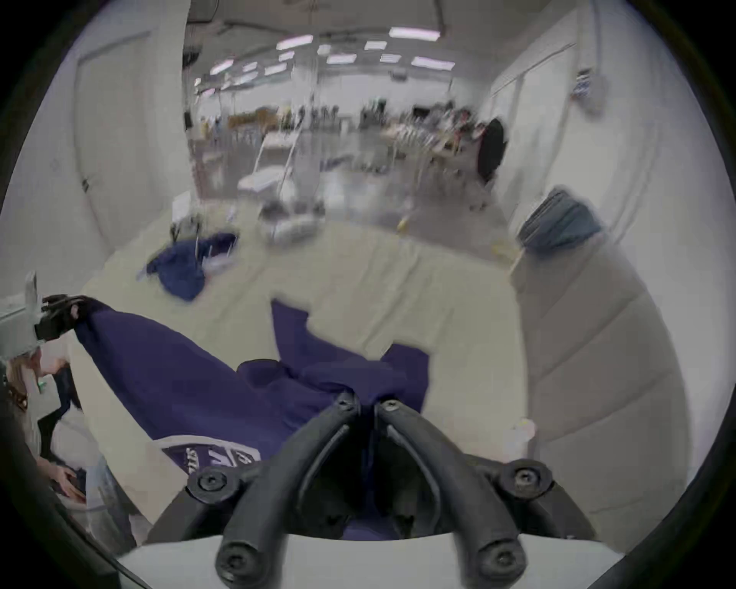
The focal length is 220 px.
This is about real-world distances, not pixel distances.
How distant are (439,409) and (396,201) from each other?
229.7 centimetres

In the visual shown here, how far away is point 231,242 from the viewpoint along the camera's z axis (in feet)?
2.221

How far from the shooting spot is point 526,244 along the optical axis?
50.2 cm

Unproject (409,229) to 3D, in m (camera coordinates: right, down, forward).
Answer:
(0.373, -0.598, 1.885)

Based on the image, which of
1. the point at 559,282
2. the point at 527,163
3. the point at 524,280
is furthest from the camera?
the point at 527,163

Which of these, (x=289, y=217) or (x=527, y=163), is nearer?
(x=289, y=217)

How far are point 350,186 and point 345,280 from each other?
233.3 centimetres

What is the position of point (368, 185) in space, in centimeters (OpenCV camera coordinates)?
(0.0, -144.4, 262.0)

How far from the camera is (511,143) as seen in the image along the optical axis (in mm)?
2235

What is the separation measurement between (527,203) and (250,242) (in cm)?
242.5

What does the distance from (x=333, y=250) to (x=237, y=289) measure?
1.101 feet

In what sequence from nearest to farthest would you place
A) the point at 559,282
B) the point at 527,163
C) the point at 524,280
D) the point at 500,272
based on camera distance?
the point at 559,282
the point at 524,280
the point at 500,272
the point at 527,163

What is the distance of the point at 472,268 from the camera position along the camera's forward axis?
2.436 feet

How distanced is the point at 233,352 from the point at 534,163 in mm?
2789

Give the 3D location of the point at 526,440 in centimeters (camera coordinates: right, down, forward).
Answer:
(32.6, 29.9, 30.3)

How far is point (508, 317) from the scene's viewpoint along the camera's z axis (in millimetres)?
586

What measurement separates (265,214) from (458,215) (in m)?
2.146

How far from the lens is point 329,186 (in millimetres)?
2499

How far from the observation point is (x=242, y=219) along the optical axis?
84.6 cm

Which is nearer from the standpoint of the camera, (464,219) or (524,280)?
(524,280)

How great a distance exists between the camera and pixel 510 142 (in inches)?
89.93

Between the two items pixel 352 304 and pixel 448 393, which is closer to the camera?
pixel 448 393

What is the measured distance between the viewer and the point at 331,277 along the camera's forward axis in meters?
0.629
